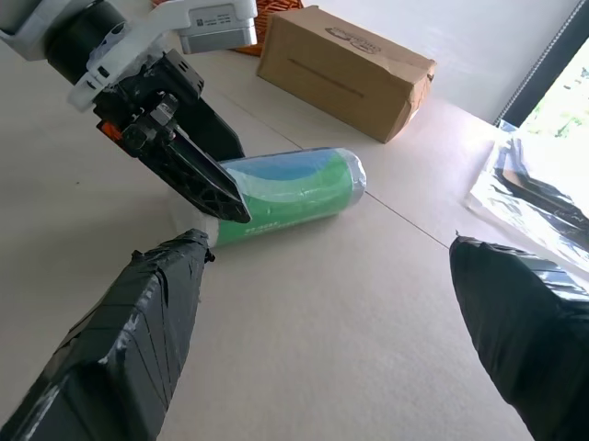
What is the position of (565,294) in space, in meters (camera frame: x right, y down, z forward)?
(0.049, 0.013, 0.063)

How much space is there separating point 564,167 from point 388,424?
447mm

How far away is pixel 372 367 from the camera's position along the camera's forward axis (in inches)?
8.40

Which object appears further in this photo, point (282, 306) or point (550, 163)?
point (550, 163)

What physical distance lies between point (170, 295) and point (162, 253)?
12mm

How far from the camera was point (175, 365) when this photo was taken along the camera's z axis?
7.8 centimetres

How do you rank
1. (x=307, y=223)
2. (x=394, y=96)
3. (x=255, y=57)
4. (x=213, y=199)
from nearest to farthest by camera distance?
(x=213, y=199) < (x=307, y=223) < (x=394, y=96) < (x=255, y=57)

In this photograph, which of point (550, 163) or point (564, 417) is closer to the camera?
point (564, 417)

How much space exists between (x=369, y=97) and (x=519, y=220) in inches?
8.23

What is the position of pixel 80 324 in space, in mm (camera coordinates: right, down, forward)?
(-36, 18, 61)

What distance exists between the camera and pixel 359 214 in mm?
317

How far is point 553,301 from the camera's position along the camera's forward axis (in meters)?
0.063

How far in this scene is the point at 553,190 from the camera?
0.402m

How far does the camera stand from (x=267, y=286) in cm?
23.4

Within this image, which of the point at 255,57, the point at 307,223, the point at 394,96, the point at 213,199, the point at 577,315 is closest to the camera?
the point at 577,315

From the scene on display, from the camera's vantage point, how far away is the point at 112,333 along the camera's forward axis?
5.7 cm

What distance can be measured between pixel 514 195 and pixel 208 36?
0.376 meters

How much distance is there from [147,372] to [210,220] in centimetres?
16.0

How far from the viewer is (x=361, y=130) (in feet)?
1.446

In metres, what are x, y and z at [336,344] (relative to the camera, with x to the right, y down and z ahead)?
(0.028, 0.075, 0.218)

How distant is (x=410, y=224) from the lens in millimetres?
327

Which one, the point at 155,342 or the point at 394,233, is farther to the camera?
the point at 394,233
